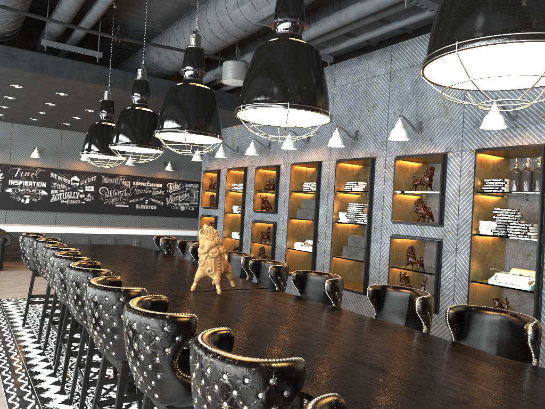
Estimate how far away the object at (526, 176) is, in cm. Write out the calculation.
Edges: (528, 157), (526, 191)
True size ≈ 33.9 cm
Size in the image = √((528 − 526)² + (191 − 157)²) = 34 px
Focal length ≈ 470 px
Distance = focal length × true size / size in the image = 470 × 33.9 / 34 = 468.6 cm
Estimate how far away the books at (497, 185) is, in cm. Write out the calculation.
Edges: (483, 185), (509, 186)
True size ≈ 26.5 cm
Size in the image = √((509 − 483)² + (186 − 185)²) = 26 px
Distance = focal length × true size / size in the image = 470 × 26.5 / 26 = 479.0 cm
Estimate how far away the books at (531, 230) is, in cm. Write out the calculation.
Edges: (507, 231), (537, 228)
True size ≈ 30.3 cm
Size in the image = √((537 − 507)² + (231 − 228)²) = 30 px
Distance = focal length × true size / size in the image = 470 × 30.3 / 30 = 474.7 cm
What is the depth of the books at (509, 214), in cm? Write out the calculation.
Edges: (492, 213), (521, 214)
True size ≈ 29.9 cm
Size in the image = √((521 − 492)² + (214 − 213)²) = 29 px
Distance = focal length × true size / size in the image = 470 × 29.9 / 29 = 484.6 cm
